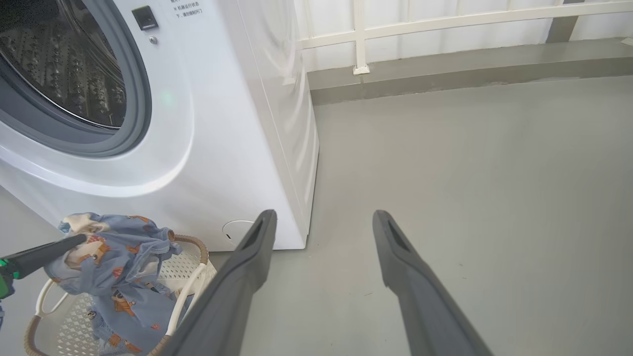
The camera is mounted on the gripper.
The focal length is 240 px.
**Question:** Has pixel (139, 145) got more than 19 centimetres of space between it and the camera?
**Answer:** yes

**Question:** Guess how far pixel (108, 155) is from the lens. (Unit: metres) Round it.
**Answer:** I'd say 0.39 metres.

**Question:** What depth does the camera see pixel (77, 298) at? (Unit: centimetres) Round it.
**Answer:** Close to 42 centimetres.

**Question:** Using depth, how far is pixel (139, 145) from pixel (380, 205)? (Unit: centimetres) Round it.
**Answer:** I get 48 centimetres.

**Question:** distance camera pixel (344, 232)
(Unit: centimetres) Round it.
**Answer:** Estimated at 54 centimetres.

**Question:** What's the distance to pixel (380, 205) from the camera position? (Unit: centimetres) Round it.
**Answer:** 58 centimetres from the camera.

